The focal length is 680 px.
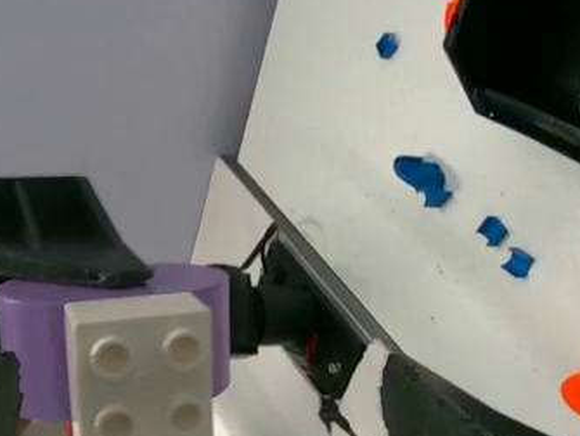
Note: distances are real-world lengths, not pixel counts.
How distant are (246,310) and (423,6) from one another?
1.001 feet

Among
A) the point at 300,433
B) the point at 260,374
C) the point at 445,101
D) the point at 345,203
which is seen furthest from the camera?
the point at 260,374

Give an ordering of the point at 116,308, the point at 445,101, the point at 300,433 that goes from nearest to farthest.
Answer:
the point at 116,308 < the point at 445,101 < the point at 300,433

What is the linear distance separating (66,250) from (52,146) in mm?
670

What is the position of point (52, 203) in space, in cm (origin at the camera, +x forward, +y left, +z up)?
(23.3, 8.3, 0.5)

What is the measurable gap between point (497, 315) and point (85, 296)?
394 mm

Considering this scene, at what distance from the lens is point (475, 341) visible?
0.519 metres

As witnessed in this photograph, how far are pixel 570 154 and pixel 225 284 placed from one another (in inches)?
11.78

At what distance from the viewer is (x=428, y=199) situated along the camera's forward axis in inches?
21.68

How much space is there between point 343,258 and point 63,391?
52.6cm

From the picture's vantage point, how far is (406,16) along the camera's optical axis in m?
0.608

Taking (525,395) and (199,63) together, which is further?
(199,63)

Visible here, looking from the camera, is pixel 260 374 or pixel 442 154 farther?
pixel 260 374

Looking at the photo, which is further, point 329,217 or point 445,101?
point 329,217

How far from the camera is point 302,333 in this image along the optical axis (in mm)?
689

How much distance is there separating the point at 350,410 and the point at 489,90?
326 millimetres

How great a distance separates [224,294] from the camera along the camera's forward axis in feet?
0.605

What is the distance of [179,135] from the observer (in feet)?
2.897

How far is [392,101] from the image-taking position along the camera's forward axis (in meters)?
0.619

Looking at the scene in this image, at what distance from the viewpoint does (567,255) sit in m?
0.455

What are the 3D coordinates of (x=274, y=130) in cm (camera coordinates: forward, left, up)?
(80.4, 2.0, 10.0)

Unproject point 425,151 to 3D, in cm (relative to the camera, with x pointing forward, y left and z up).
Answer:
(57.9, -10.9, 5.3)

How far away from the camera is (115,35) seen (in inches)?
31.00
